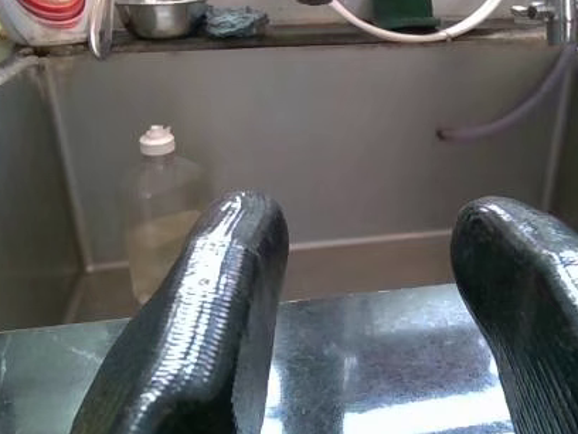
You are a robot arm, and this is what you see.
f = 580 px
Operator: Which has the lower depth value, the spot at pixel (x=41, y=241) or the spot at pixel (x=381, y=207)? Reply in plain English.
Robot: In the depth comparison of the spot at pixel (x=41, y=241) and the spot at pixel (x=381, y=207), the closer one is the spot at pixel (x=41, y=241).
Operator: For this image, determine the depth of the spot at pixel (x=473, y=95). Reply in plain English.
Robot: The spot at pixel (x=473, y=95) lies at roughly 56.6 centimeters from the camera.
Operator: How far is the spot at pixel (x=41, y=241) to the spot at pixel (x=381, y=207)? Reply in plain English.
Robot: Straight-line distance, the spot at pixel (x=41, y=241) to the spot at pixel (x=381, y=207): 32.8 centimeters.
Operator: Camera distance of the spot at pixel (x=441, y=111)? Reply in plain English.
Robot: The spot at pixel (x=441, y=111) appears at a camera distance of 57.0 centimeters.
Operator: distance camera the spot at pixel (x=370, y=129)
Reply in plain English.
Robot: Along the camera's viewing axis, the spot at pixel (x=370, y=129) is 57.0 centimeters out.
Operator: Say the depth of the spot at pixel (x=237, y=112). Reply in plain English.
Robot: In camera coordinates, the spot at pixel (x=237, y=112) has a depth of 54.7 centimeters.
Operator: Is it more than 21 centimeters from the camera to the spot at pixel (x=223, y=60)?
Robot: Yes.
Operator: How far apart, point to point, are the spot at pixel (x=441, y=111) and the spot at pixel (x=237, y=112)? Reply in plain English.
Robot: The direct distance between the spot at pixel (x=441, y=111) and the spot at pixel (x=237, y=112) works out to 20.6 centimeters.
